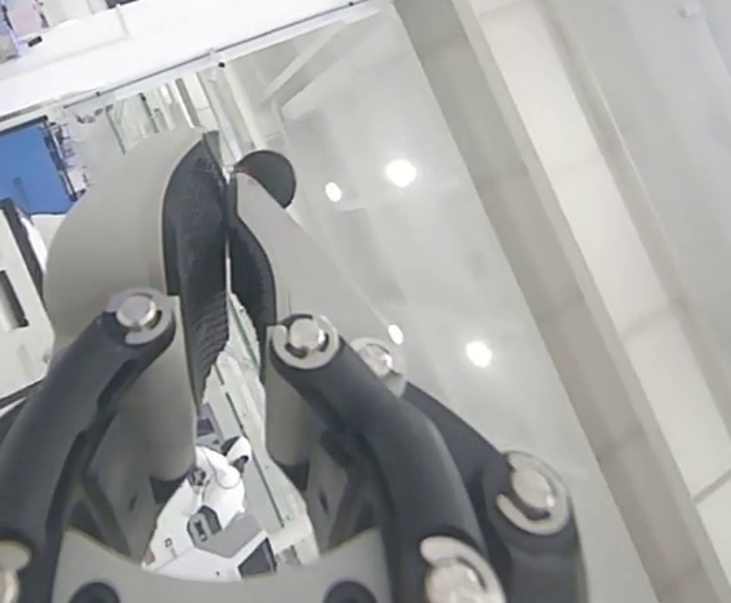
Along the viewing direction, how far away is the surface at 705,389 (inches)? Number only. 137.7
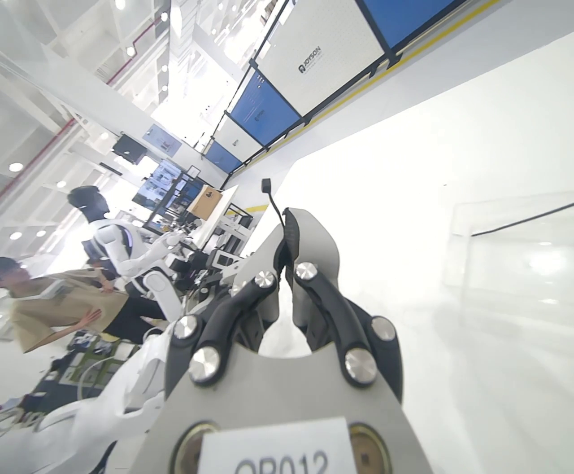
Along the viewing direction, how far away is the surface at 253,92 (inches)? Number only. 110.2
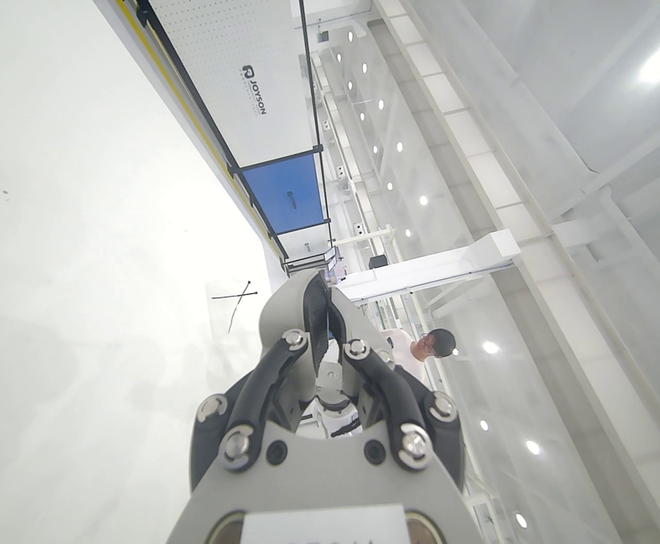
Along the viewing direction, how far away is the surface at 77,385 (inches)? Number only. 6.2
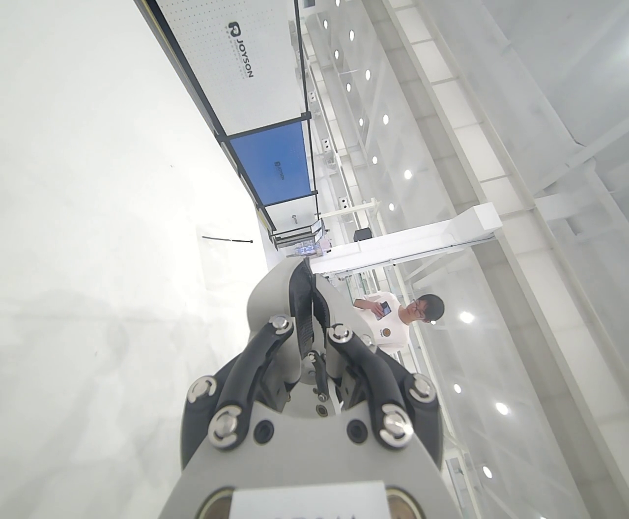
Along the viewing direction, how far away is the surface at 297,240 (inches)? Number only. 146.4
